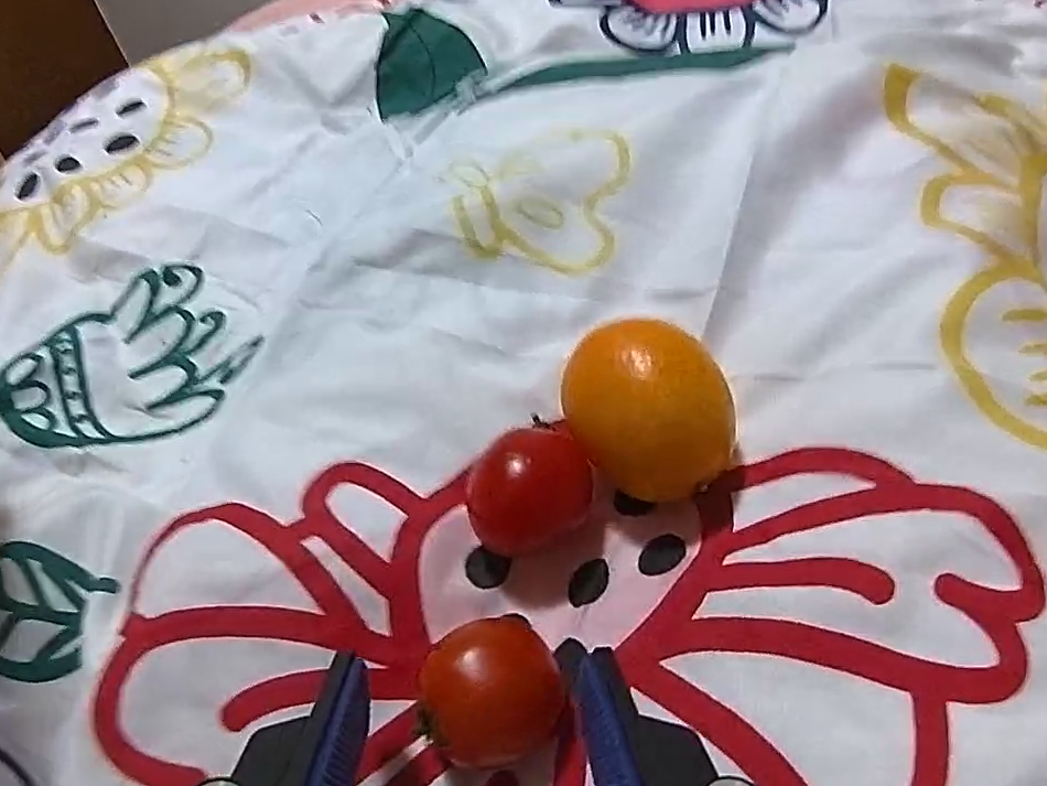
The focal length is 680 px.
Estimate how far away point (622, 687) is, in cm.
10.1
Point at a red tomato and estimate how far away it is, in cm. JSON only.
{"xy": [493, 691], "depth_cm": 11.6}
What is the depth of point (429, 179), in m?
0.22
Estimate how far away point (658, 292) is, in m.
0.18
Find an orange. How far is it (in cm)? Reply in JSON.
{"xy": [646, 410], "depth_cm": 14.1}
